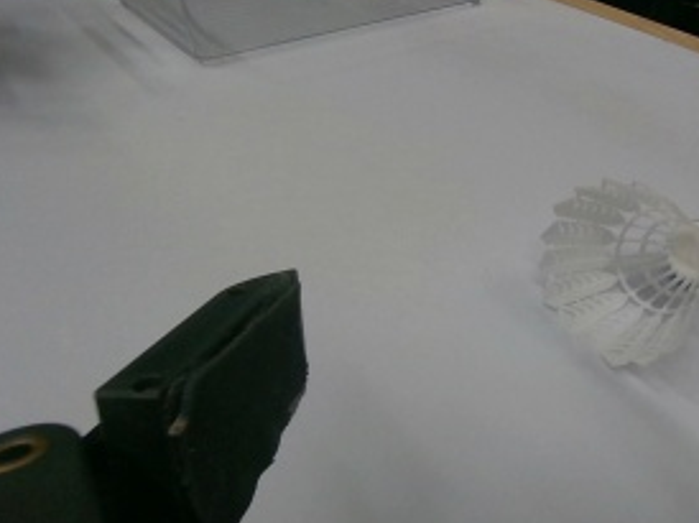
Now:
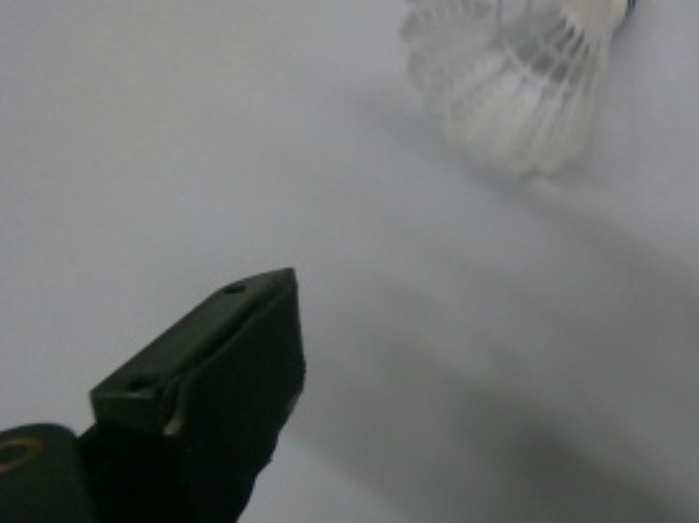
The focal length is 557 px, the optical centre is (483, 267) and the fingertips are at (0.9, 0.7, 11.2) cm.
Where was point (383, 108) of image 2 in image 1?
[512, 297]
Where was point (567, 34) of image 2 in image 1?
[670, 276]
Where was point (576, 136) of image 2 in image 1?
[669, 344]
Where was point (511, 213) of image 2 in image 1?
[603, 396]
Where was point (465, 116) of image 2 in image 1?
[576, 313]
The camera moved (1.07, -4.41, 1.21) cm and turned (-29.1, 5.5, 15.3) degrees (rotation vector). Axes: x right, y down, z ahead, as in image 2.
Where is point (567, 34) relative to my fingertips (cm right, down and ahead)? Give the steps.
Same point in image 1: (670, 276)
Lens distortion: small
With the camera's turn undone = (670, 276) rotated by (29.1, -5.5, -15.3) degrees = (590, -76)
Disparity in y = -76 - 34 = -110 px
Pixels from centre = -76 - 267 = -343 px
Depth = (focal length * move down - pixels from centre * move ahead) / disparity = (557 * (-4.41) - (-343) * 1.21) / (-110) = (-2456.37 - (-415.03)) / (-110) = -2041.34 / (-110) = 18.6 cm
Right of the camera = (x - centre x) * depth / focal length = (567 - 483) * 18.6 / 557 = 2.8 cm
Down from the camera = (y - centre y) * depth / focal length = (34 - 267) * 18.6 / 557 = -7.8 cm
From the fingertips = (right, down, depth) - fingertips = (2.8, -7.8, 18.6) - (0.9, 0.7, 11.2) = (1.9, -8.5, 7.4) cm
Between the fingers? no
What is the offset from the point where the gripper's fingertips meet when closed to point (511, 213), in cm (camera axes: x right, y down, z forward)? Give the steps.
Same point in image 1: (603, 396)
Lens distortion: small
With the camera's turn undone = (603, 396) rotated by (29.1, -5.5, -15.3) degrees = (541, 80)
Disparity in y = 80 - 213 = -133 px
Pixels from centre = 80 - 267 = -187 px
Depth = (focal length * move down - pixels from centre * move ahead) / disparity = (557 * (-4.41) - (-187) * 1.21) / (-133) = (-2456.37 - (-226.27)) / (-133) = -2230.1 / (-133) = 16.8 cm
Right of the camera = (x - centre x) * depth / focal length = (511 - 483) * 16.8 / 557 = 0.8 cm
Down from the camera = (y - centre y) * depth / focal length = (213 - 267) * 16.8 / 557 = -1.6 cm
From the fingertips = (right, down, depth) - fingertips = (0.8, -1.6, 16.8) - (0.9, 0.7, 11.2) = (-0.1, -2.3, 5.6) cm
Between the fingers? no
